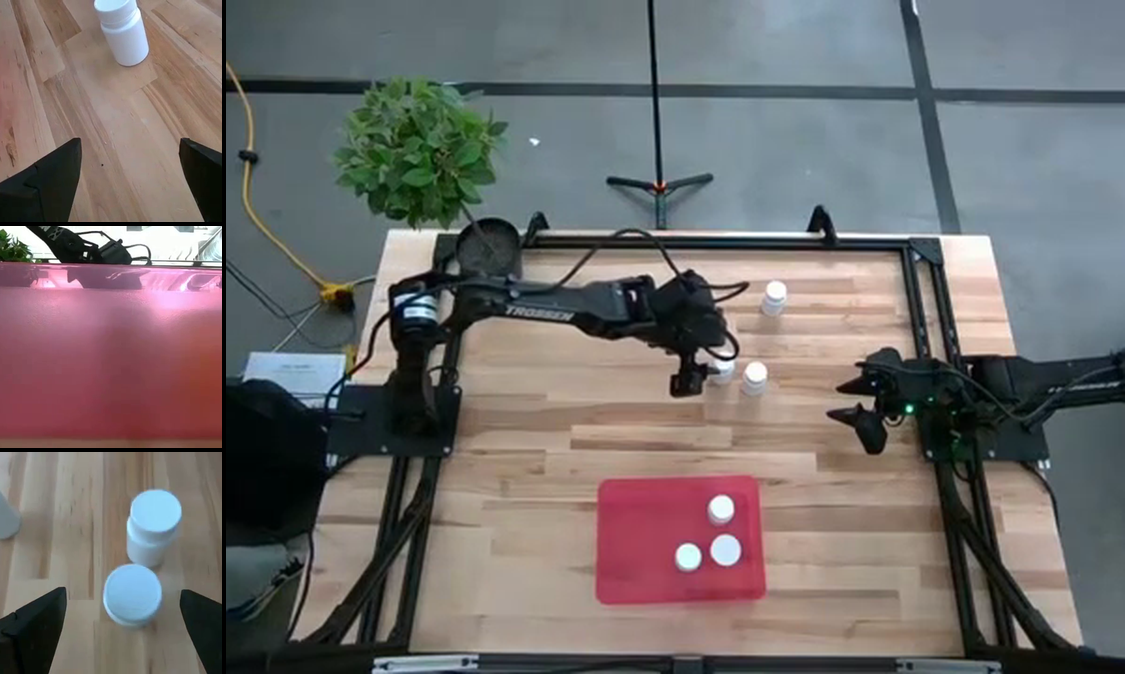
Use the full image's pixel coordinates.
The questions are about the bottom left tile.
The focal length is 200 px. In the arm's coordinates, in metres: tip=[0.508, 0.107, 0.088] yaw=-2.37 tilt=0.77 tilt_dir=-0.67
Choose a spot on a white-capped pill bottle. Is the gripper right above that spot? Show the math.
White-capped pill bottle: at (132, 595)
Where the gripper would land: (128, 604)
Error right in the picture ≈ 0.003 m
Error up in the picture ≈ 0.006 m
Picture right, in the arm's axes = (cos(yaw), sin(yaw)) = (cos(-2.37), sin(-2.37)) = (-0.717, -0.697)
Picture up, in the arm's axes = (-sin(yaw), cos(yaw)) = (0.697, -0.717)
Move = error right × picture right + error up × picture up = 0.003 × (-0.717, -0.697) + 0.006 × (0.697, -0.717) = (0.002, -0.006) m
New position = tip + move = (0.508, 0.107) + (0.002, -0.006) = (0.510, 0.101) m
Length of the move = √(0.002² + (-0.006)²) = 0.006 m
Lined up (within 0.02 m)? 0.006 < 0.02, so yes
